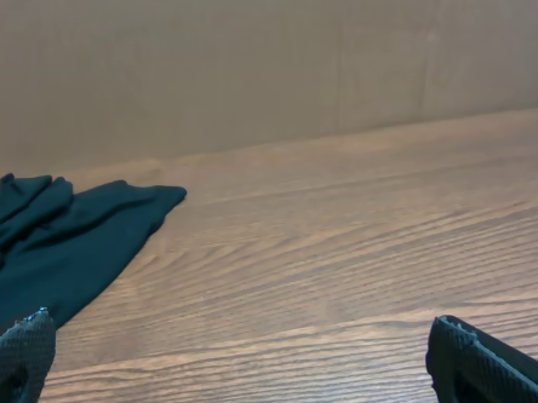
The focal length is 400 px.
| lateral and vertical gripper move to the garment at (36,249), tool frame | Left by 214 millimeters, then down by 161 millimeters |
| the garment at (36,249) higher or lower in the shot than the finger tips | Higher |
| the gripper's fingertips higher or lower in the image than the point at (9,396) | Higher |
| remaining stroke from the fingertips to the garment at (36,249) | 266 millimeters |
